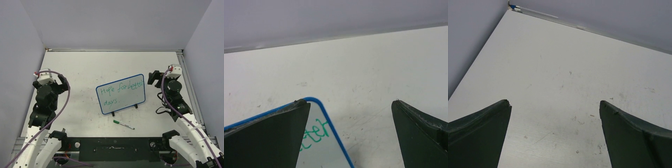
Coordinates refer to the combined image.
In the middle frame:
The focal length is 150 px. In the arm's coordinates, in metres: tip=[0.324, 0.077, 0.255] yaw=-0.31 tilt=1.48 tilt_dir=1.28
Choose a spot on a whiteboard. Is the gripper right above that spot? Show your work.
Whiteboard: at (337, 139)
Going straight down, the gripper lands at: (372, 151)
Error right in the image ≈ -0.049 m
Error up in the image ≈ -0.002 m
Image right, in the arm's axes = (cos(yaw), sin(yaw)) = (cos(-0.31), sin(-0.31)) = (0.952, -0.305)
Image up, in the arm's axes = (-sin(yaw), cos(yaw)) = (0.305, 0.952)
Move = error right * image right + error up * image up = -0.049 * (0.952, -0.305) + (-0.002) * (0.305, 0.952) = (-0.047, 0.013) m
New position = tip + move = (0.324, 0.077) + (-0.047, 0.013) = (0.277, 0.090) m
Length of the move = sqrt((-0.047)^2 + 0.013^2) = 0.049 m
Lined up (within 0.02 m)? 0.049 >= 0.02, so no
